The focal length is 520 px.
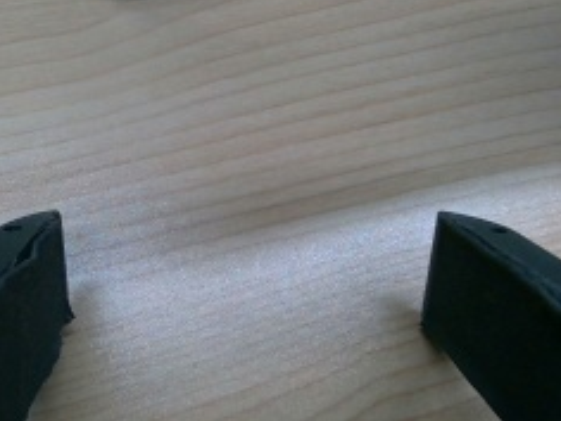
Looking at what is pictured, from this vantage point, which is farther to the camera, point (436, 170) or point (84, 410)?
point (436, 170)

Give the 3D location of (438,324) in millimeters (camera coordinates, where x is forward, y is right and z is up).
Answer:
(103, 29, -21)

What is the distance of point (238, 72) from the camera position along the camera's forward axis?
0.138m

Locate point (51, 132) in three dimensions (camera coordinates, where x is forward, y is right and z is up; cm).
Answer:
(12.1, -5.7, 2.0)

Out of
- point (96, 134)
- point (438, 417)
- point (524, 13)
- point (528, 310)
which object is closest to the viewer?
point (528, 310)

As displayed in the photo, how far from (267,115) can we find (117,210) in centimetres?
4.5

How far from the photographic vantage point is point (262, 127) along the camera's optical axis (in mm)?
130

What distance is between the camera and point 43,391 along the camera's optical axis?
0.092 m

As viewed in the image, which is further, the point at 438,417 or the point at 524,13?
the point at 524,13

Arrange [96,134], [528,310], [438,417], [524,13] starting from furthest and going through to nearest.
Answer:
[524,13], [96,134], [438,417], [528,310]

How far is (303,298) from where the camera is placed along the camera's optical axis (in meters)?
0.109

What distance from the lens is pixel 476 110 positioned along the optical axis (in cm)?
14.2

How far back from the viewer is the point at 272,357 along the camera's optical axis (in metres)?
0.102

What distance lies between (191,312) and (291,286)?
2.2cm

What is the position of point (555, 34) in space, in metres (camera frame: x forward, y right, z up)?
(0.160, 0.076, 0.050)

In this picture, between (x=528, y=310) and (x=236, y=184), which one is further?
(x=236, y=184)

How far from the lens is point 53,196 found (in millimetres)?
113

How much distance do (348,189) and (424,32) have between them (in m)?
0.060

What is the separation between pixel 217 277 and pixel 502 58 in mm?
102

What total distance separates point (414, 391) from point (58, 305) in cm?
6.9

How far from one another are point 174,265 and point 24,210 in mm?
37

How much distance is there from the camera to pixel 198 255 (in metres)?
0.111

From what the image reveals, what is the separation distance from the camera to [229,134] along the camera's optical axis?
12.8cm
